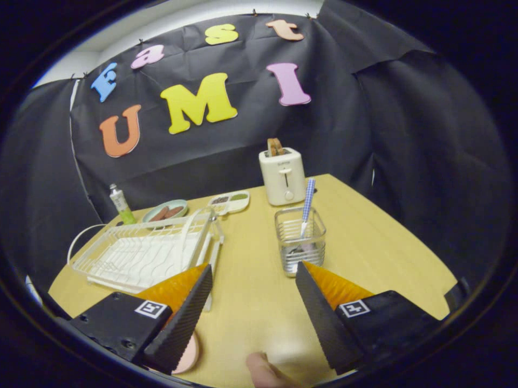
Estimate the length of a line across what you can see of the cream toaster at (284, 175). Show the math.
Real size ≈ 12.1 cm
Endpoints: (263, 179), (303, 172)
Size in the image = √((303 - 263)² + (179 - 172)²) = 41 px
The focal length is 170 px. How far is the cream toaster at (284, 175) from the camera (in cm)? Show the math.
Distance = focal length × real size / size in the image = 170 × 12.1 / 41 = 50.2 cm
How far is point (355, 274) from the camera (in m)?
0.24
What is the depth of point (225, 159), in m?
0.80
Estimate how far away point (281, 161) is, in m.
0.48
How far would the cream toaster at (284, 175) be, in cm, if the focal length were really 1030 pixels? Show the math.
Distance = focal length × real size / size in the image = 1030 × 12.1 / 41 = 304.0 cm
